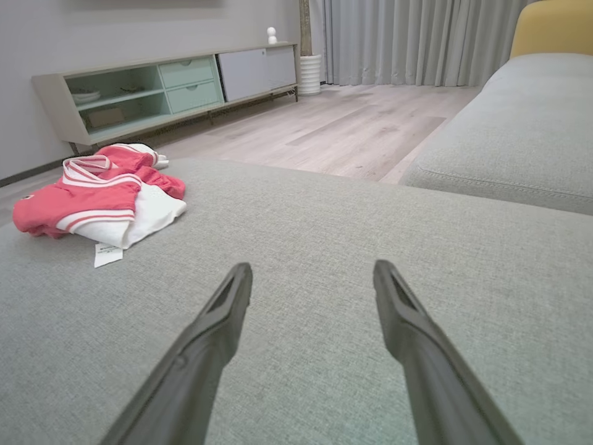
<question>Tell me which of the spot at pixel column 205, row 352 and the spot at pixel column 101, row 418 is more distant from the lens.</question>
<answer>spot at pixel column 101, row 418</answer>
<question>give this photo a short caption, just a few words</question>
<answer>gripper over a grey sofa with crumpled clothing</answer>
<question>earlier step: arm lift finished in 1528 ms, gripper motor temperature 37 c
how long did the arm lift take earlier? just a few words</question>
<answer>1528 ms</answer>
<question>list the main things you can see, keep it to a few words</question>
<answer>clothing, grey sofa, tv cabinet, curtains, white pot, gripper</answer>
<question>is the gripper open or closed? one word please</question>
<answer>open</answer>
